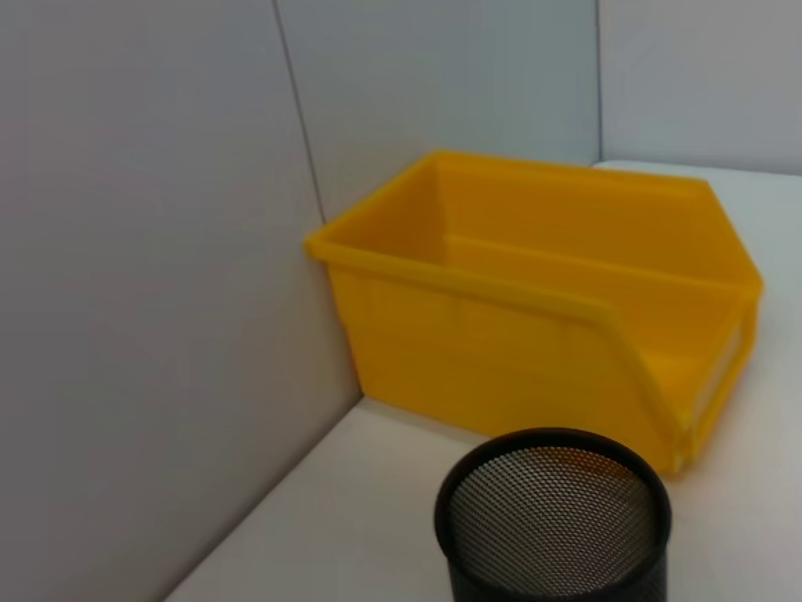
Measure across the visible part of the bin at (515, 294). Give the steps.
Real size ~ 26.0 cm
Opposite edges: (306, 246), (753, 341)
Apparent size = sqrt((753 - 306)**2 + (341 - 246)**2) = 457 px
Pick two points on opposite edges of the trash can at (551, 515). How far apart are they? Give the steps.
Real size ~ 8.1 cm
Opposite edges: (436, 515), (671, 515)
Apparent size = 671 - 436 = 235 px
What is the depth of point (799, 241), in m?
0.640
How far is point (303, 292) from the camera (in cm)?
48.3
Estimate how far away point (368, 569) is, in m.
0.422
